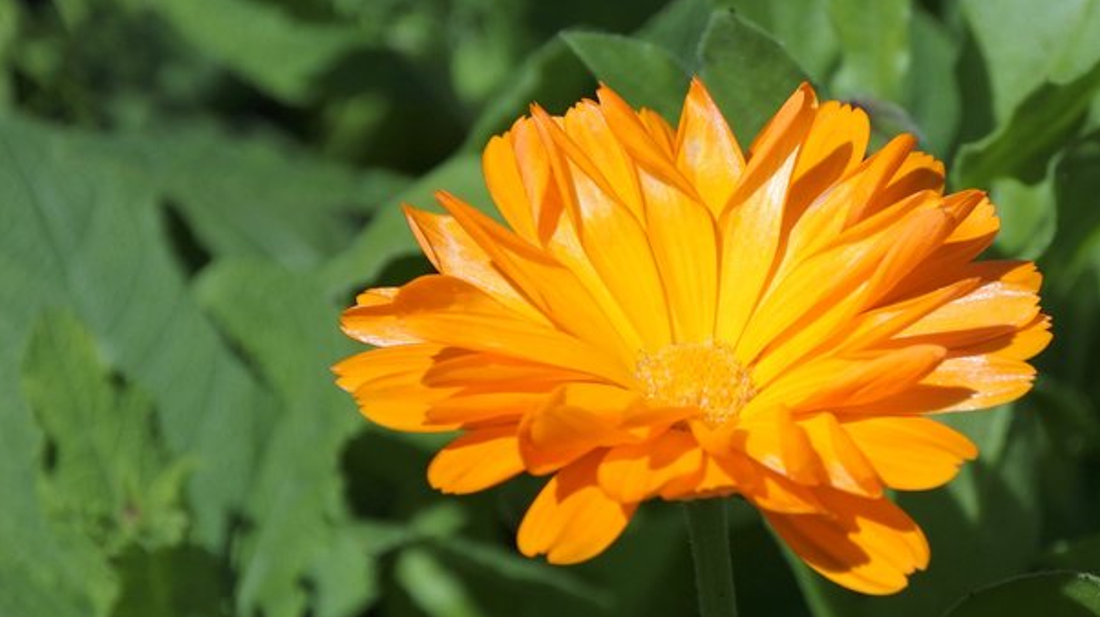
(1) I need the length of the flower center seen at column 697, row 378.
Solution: 1 cm
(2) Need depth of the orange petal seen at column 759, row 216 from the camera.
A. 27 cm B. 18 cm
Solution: A
